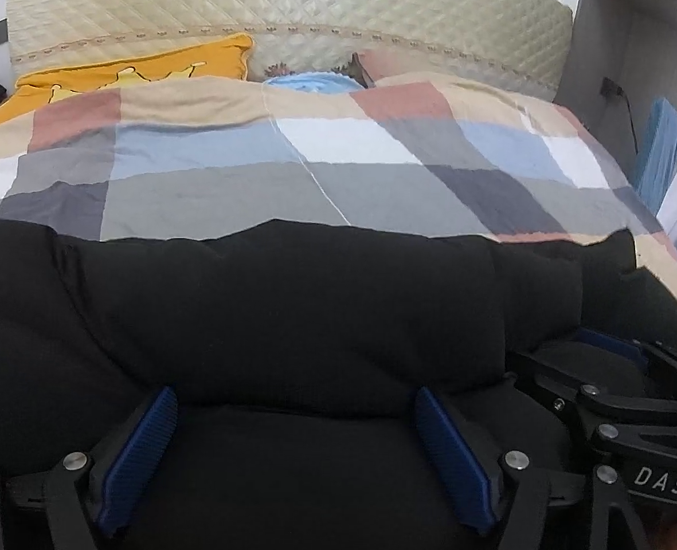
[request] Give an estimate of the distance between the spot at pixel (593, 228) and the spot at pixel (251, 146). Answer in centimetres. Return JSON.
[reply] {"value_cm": 60.8}
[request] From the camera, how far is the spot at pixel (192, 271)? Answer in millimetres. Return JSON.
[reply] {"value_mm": 110}
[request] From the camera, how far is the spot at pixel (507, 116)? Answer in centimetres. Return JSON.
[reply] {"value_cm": 69.3}
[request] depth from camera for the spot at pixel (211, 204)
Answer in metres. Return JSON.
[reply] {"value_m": 0.366}
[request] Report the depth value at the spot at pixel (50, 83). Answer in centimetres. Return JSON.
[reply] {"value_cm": 50.2}
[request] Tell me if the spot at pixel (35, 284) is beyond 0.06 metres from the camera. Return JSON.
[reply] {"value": true}
